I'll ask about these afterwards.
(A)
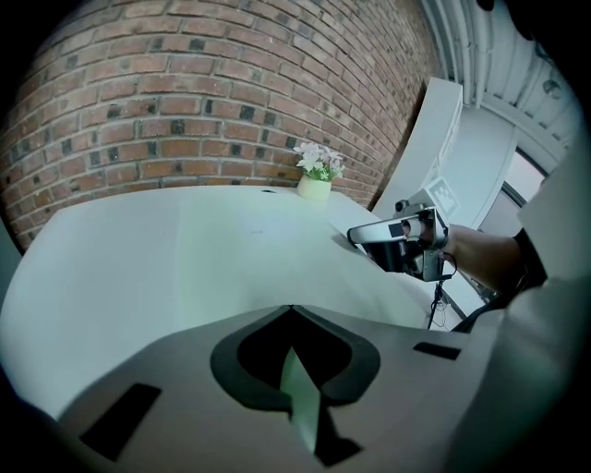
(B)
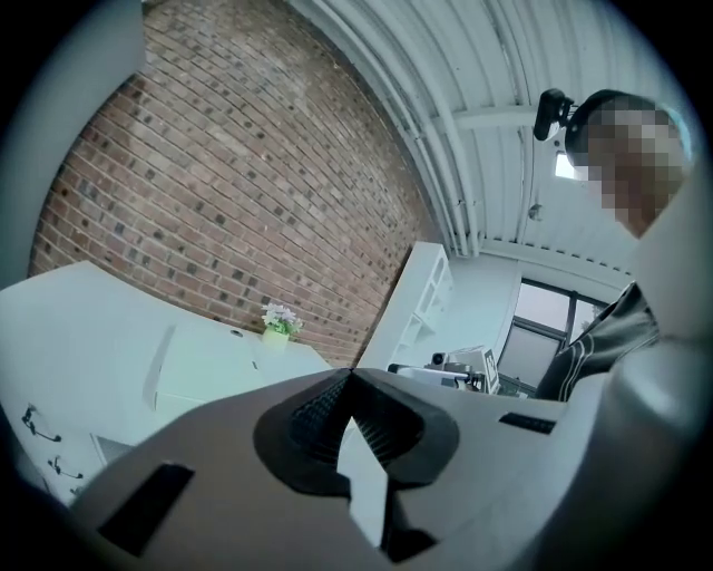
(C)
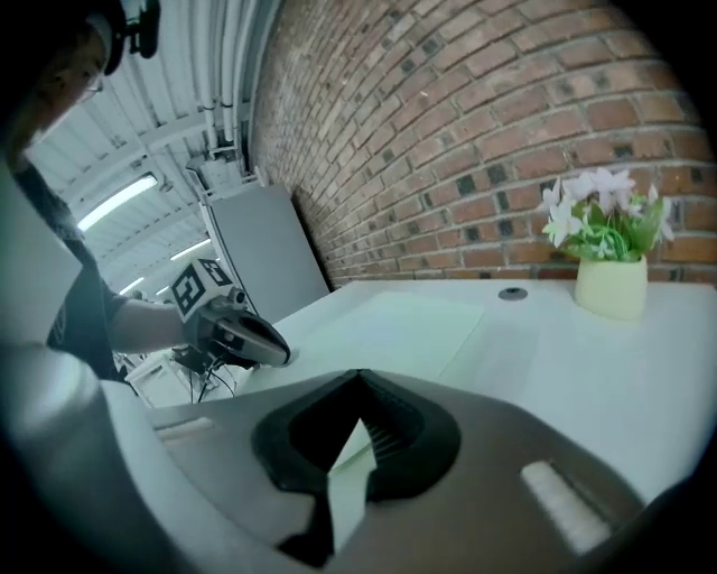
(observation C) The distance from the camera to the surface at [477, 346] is 0.212 metres.
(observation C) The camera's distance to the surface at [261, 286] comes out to 0.938 metres.
